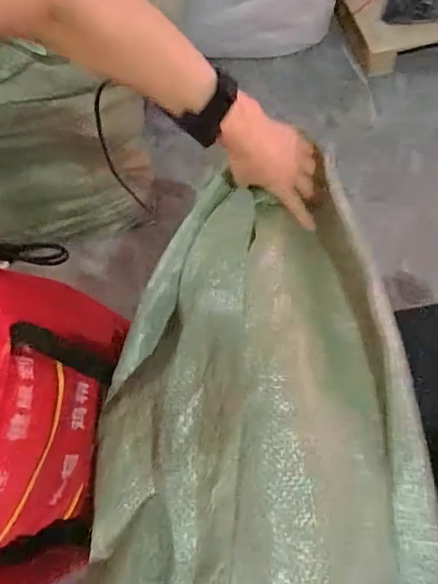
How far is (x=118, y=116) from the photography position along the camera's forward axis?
105.8 cm

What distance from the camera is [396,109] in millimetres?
1396

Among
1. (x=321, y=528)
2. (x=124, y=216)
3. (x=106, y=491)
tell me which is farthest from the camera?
(x=124, y=216)

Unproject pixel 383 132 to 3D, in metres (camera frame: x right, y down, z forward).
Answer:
(0.506, -0.488, 1.340)

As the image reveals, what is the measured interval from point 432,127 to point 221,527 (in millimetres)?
1399

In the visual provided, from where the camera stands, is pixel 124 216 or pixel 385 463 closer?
pixel 385 463

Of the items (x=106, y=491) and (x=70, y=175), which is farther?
(x=70, y=175)

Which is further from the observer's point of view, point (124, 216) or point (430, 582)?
point (124, 216)

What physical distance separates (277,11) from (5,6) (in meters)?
1.35

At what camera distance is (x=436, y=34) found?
1.35m

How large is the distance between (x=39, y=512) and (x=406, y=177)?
1.27 m

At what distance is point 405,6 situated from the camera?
1.32 metres

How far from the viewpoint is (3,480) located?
40.5cm

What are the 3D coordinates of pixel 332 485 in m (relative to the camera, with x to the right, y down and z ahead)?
(0.092, 0.152, 0.391)

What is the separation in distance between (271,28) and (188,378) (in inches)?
54.09

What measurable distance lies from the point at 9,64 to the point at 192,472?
0.77m

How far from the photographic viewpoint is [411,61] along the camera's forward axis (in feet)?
4.69

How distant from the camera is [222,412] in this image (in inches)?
15.95

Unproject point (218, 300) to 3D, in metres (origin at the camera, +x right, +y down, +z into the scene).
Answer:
(0.001, 0.005, 0.437)

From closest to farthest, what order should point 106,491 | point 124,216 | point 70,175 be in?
point 106,491
point 70,175
point 124,216

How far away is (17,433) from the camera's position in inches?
16.29

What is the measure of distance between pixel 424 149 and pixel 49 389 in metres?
1.33

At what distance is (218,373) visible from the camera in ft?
1.36
